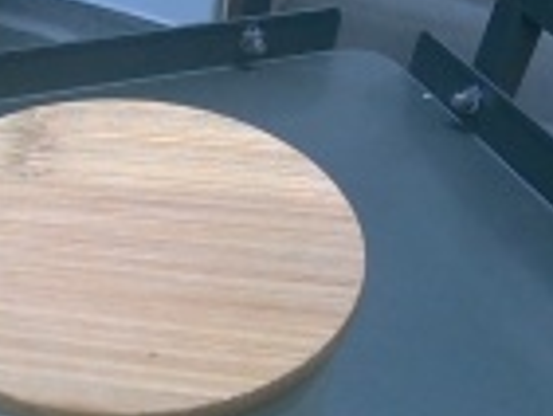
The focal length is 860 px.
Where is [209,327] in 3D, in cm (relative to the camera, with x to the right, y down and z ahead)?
(-0.7, 1.3, 9.1)

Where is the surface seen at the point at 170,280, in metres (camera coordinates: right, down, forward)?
(-0.012, 0.008, 0.095)

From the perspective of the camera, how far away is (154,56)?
295 millimetres

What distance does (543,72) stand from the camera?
72.66 inches

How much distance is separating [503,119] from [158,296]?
0.202m

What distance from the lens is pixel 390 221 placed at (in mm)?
240

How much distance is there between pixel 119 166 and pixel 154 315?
26mm

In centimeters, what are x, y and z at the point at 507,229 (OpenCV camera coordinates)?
(5.9, 0.6, 24.4)

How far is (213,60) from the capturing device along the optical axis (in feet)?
0.987

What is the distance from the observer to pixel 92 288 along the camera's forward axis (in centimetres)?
9.2

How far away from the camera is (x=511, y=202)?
0.254 meters

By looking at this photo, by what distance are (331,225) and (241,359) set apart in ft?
0.080

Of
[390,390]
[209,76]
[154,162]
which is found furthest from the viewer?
[209,76]

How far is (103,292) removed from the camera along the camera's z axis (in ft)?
0.302

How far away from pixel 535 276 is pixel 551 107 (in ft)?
5.235

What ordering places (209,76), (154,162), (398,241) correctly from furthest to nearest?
1. (209,76)
2. (398,241)
3. (154,162)

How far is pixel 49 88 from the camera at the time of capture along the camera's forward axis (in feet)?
0.946

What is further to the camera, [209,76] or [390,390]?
[209,76]

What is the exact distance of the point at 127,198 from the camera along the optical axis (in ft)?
0.345

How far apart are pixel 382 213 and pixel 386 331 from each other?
4.5cm

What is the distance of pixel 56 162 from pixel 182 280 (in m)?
0.026

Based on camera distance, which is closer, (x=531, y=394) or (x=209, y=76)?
(x=531, y=394)

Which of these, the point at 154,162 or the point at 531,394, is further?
the point at 531,394
